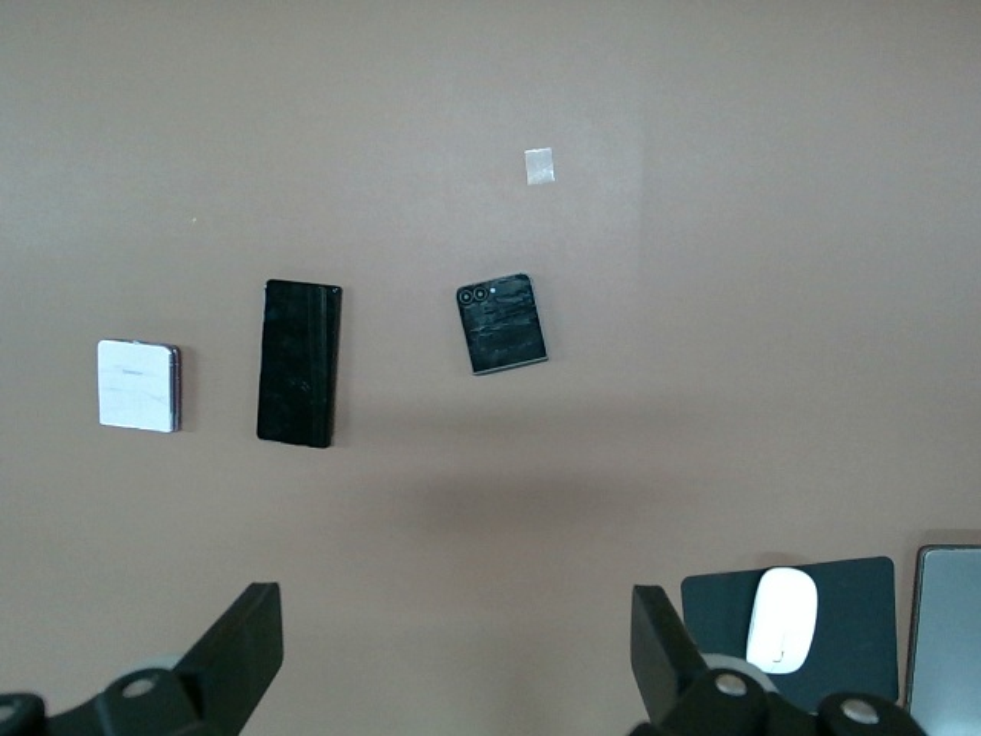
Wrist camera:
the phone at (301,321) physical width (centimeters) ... 7
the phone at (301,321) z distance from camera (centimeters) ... 56
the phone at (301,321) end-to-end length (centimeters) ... 15
